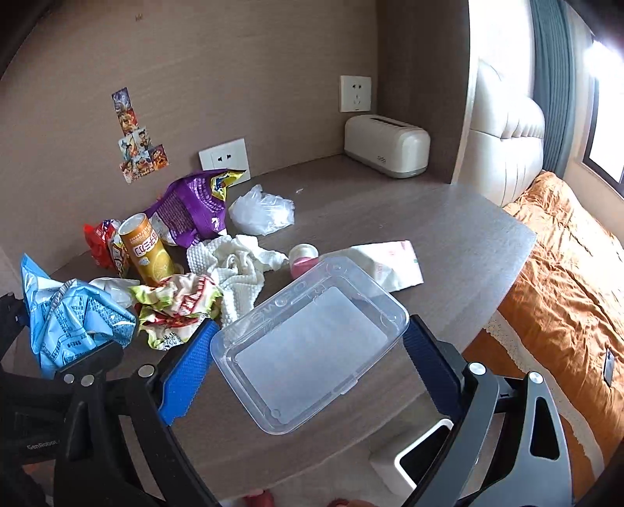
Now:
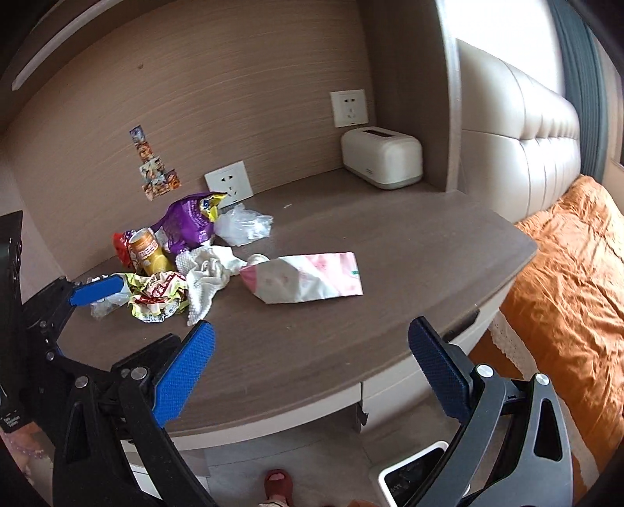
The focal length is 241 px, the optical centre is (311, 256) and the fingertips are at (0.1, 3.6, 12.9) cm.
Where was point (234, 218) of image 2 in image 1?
[259, 201]
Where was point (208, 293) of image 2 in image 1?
[247, 297]
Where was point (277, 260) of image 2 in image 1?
[351, 251]
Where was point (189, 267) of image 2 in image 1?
[206, 264]
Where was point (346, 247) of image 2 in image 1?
[389, 236]
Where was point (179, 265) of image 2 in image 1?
[191, 261]
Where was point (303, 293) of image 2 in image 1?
[378, 286]
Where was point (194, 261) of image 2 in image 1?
[212, 256]
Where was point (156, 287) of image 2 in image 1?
[183, 301]
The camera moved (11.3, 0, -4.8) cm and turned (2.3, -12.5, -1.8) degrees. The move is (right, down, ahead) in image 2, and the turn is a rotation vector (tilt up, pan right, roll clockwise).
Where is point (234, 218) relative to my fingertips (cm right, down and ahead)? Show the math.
Same point in image 1: (259, 201)
Lens distortion: small
Without the rotation = (259, 201) rotated by (-2.3, 12.5, 1.8) degrees = (314, 211)
Disparity in x = 314 - 234 = 80 px
Pixels from centre = 314 - 311 = 3 px
Depth = (focal length · move right - pixels from centre · move ahead) / disparity = (241 · 11.3 - 3 · (-4.8)) / 80 = (2723.3 - (-14.4)) / 80 = 2737.7 / 80 = 34.2 cm
Right of the camera ≈ -11.4 cm
Down from the camera ≈ -5.6 cm
Offset = (right, down, depth) - fingertips = (-11.4, -5.6, 34.2) - (0.1, 3.6, 12.9) = (-11.5, -9.2, 21.3) cm
Would closing now pinch that exact spot? no
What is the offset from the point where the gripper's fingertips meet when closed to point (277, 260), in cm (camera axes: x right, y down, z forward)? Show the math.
Same point in image 1: (351, 251)
Lens distortion: small
Without the rotation = (351, 251) rotated by (-2.3, 12.5, 1.8) degrees = (408, 263)
Disparity in x = 408 - 277 = 131 px
Pixels from centre = 408 - 311 = 97 px
Depth = (focal length · move right - pixels from centre · move ahead) / disparity = (241 · 11.3 - 97 · (-4.8)) / 131 = (2723.3 - (-465.6)) / 131 = 3188.9 / 131 = 24.3 cm
Right of the camera = (x - centre x) · depth / focal length = (277 - 311) · 24.3 / 241 = -3.4 cm
Down from the camera = (y - centre y) · depth / focal length = (260 - 256) · 24.3 / 241 = 0.4 cm
Offset = (right, down, depth) - fingertips = (-3.4, 0.4, 24.3) - (0.1, 3.6, 12.9) = (-3.5, -3.2, 11.4) cm
Would closing now pinch that exact spot? no
